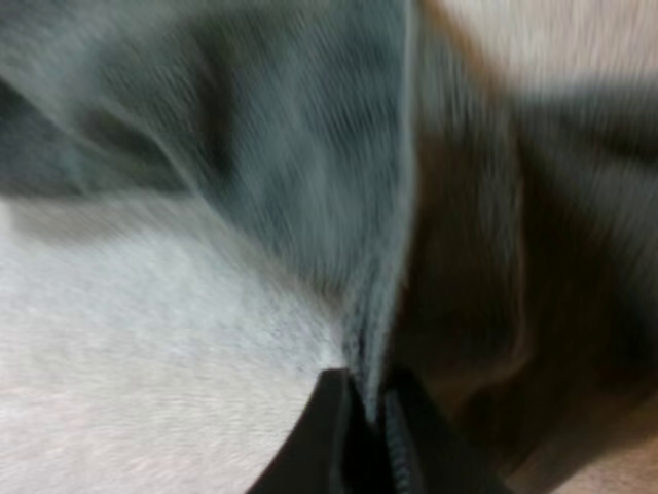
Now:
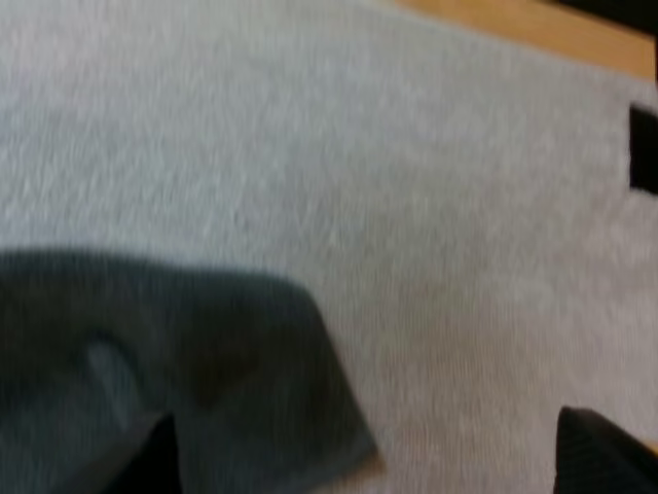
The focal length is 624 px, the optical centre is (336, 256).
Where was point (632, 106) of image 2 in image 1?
out of view
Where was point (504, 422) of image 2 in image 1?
out of view
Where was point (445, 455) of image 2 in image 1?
out of view
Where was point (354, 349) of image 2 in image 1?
out of view
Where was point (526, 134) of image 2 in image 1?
out of view
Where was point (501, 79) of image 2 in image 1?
out of view
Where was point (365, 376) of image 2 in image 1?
out of view
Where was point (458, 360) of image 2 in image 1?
out of view
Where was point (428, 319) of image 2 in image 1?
out of view
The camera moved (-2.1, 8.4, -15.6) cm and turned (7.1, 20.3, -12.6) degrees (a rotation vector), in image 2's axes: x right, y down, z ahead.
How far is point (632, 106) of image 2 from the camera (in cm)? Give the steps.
In image 1: out of view, so can't triangulate
Depth by eye ~ 45.4 cm
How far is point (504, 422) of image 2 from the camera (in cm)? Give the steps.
In image 1: out of view, so can't triangulate
Depth by eye ~ 36.1 cm
